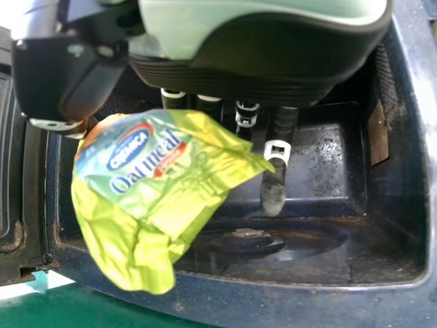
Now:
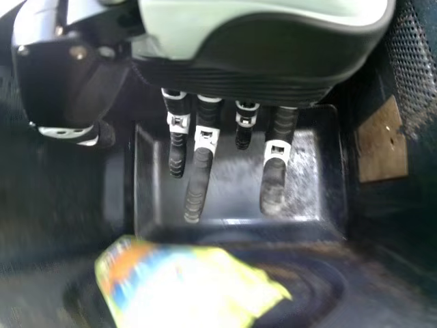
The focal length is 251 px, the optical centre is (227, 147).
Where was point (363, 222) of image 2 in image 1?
[374, 198]
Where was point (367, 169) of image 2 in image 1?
[374, 154]
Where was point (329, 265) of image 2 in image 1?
[342, 230]
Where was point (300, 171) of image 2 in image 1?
[329, 158]
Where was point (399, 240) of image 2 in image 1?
[388, 208]
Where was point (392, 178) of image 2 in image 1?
[384, 160]
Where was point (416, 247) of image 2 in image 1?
[394, 210]
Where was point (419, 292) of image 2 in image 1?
[393, 242]
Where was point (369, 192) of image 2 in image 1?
[376, 173]
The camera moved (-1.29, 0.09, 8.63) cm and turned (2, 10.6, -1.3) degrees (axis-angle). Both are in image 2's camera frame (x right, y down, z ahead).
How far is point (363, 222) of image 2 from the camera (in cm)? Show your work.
Match in image 1: (374, 198)
Lens distortion: too large to triangulate
Depth ≈ 26.0 cm
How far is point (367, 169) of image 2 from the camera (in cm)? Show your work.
Match in image 1: (374, 154)
Lens distortion: too large to triangulate
Depth ≈ 24.4 cm
